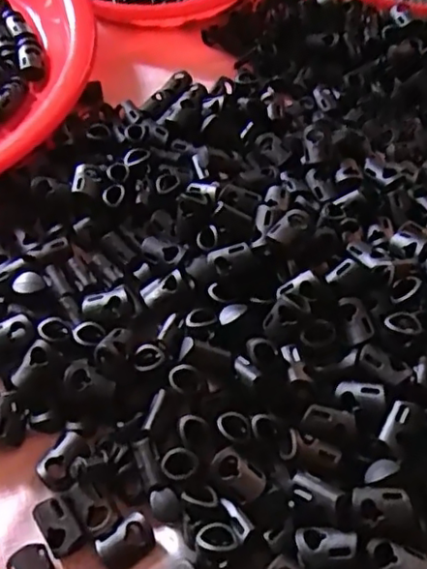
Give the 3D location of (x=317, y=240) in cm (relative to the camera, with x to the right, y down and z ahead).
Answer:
(4.4, -1.9, 26.0)

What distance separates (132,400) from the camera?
0.234m

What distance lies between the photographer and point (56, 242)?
0.270 metres

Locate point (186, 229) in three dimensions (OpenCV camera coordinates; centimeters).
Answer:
(-1.2, -2.5, 27.1)

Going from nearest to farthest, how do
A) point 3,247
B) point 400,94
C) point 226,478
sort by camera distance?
point 226,478 → point 3,247 → point 400,94

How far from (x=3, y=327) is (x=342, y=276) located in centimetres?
14.0

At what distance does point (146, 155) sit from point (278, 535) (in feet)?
0.581

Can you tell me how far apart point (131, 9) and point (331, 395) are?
0.253 m

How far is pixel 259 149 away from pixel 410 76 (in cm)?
10.1

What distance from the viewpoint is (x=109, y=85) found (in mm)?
357

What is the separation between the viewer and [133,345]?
24.1 centimetres

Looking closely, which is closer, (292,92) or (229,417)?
(229,417)

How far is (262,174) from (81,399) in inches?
5.36

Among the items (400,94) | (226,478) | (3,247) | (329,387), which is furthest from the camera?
(400,94)

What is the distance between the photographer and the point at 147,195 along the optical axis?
285mm

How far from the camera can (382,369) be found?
0.233 metres

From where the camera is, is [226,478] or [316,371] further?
[316,371]

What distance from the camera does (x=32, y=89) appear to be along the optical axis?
1.087 feet

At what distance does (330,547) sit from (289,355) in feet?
0.224

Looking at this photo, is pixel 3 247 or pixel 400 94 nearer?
pixel 3 247

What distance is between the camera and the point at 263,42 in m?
0.351

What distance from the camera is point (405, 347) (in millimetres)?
238

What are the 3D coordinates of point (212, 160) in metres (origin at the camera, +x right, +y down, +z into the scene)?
(-0.001, -0.061, 0.292)
